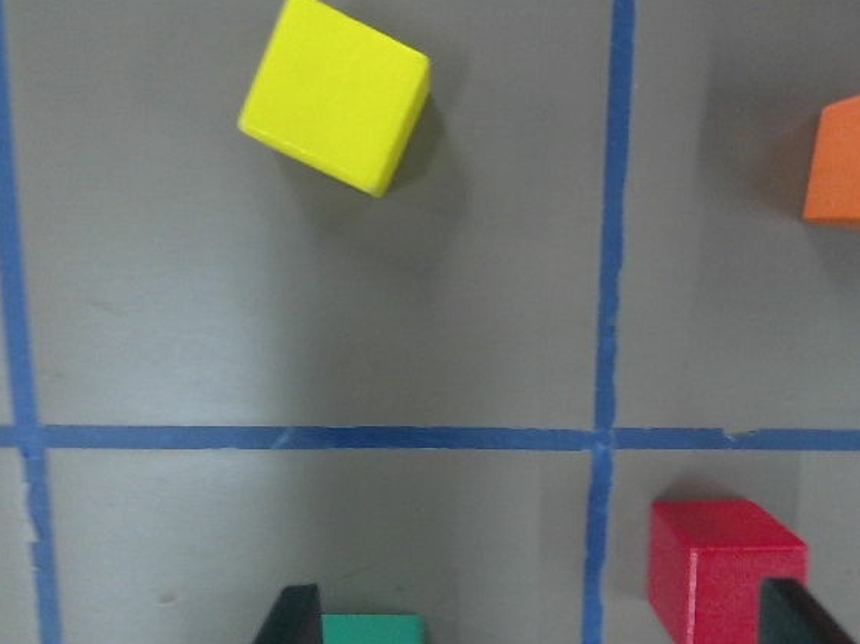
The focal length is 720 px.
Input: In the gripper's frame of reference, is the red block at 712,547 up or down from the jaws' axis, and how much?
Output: down: 3.6 centimetres
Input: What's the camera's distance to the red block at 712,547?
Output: 27.7 centimetres
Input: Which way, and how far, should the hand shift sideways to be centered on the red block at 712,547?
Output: right: 7.7 centimetres
